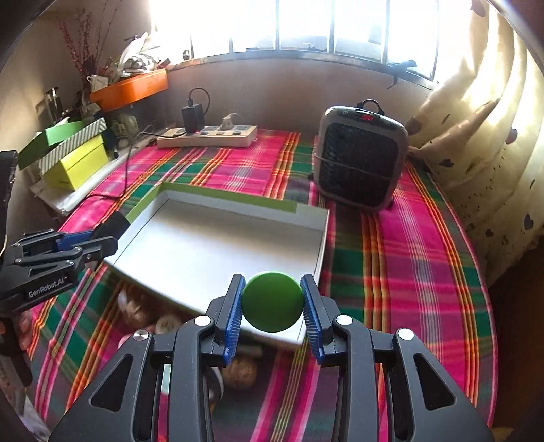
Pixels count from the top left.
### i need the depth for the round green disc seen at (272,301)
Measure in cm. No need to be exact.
around 10 cm

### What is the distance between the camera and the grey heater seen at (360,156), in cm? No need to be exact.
around 23 cm

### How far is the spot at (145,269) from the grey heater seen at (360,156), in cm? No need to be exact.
around 29 cm

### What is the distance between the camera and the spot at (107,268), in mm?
around 210 mm

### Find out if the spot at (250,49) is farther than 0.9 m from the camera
no

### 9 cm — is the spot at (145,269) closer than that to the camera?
no

